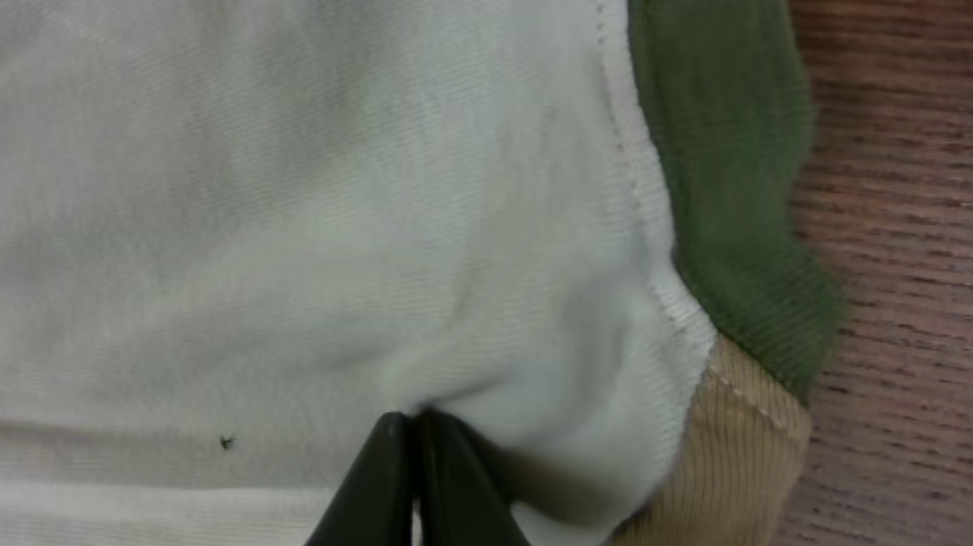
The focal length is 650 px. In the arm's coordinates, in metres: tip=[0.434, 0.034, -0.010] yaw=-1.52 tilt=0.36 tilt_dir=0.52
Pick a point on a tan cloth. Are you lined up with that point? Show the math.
Tan cloth: pixel (704, 525)
Where the gripper would land: (433, 432)
Gap right in the picture ≈ 0.039 m
Gap up in the picture ≈ -0.007 m
Picture right, in the arm's axes = (cos(yaw), sin(yaw)) = (cos(-1.52), sin(-1.52)) = (0.051, -0.999)
Picture up, in the arm's axes = (-sin(yaw), cos(yaw)) = (0.999, 0.051)
Move = gap right × picture right + gap up × picture up = 0.039 × (0.051, -0.999) + (-0.007) × (0.999, 0.051) = (-0.005, -0.039) m
New position = tip + move = (0.434, 0.034) + (-0.005, -0.039) = (0.429, -0.005) m
Length of the move = √((-0.005)² + (-0.039)²) = 0.039 m
Lined up (within 0.02 m)? 0.039 ≥ 0.02, so no
